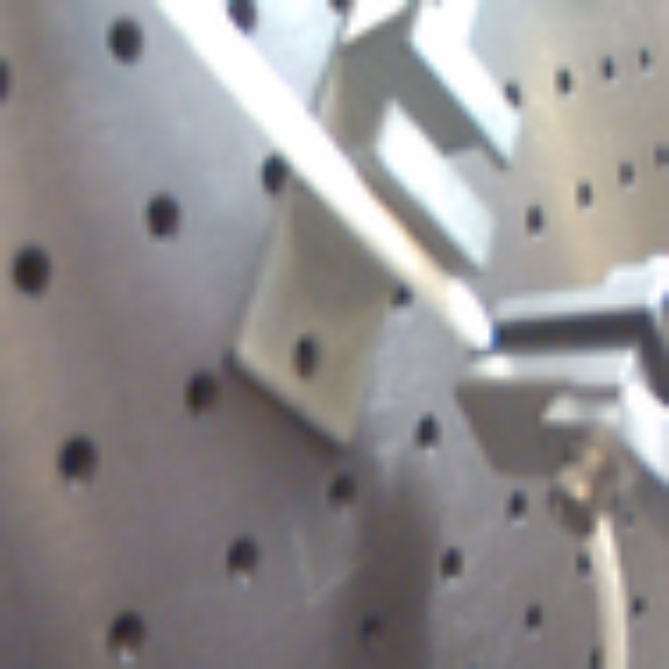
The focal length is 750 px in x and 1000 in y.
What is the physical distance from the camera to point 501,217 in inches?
6.98

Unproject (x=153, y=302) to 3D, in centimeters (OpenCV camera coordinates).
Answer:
(-3.1, -0.4, 12.4)

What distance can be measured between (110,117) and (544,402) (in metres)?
0.080

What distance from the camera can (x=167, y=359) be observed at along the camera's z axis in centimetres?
12.6

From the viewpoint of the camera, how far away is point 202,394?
0.444ft

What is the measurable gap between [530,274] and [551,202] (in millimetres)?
18

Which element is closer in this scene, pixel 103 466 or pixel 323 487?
pixel 103 466

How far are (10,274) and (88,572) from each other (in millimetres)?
39

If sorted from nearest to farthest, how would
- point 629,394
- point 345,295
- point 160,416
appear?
point 629,394 < point 160,416 < point 345,295

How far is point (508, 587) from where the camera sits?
0.177m

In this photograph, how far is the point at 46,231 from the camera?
0.114m

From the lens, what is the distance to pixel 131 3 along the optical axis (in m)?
0.123

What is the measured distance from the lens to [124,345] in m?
0.121

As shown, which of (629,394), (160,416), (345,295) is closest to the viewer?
(629,394)

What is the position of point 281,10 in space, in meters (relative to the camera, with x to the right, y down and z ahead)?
(-0.010, -0.048, 0.141)

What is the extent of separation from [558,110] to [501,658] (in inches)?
4.29

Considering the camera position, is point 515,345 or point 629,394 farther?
point 515,345

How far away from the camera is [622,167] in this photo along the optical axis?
21.6 centimetres

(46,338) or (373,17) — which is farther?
(373,17)

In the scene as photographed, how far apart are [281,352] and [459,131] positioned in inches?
1.80

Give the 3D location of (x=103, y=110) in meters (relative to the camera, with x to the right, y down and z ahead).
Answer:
(-0.039, -0.028, 0.119)

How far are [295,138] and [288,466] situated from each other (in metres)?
0.047

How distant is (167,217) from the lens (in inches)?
5.18
